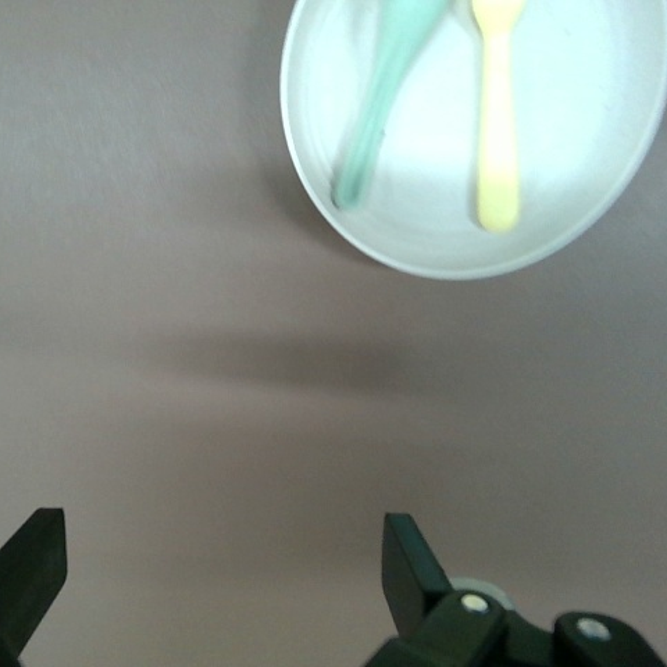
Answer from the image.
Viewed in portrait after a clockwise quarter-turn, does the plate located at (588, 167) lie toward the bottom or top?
bottom
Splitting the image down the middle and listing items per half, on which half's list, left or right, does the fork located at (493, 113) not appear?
left
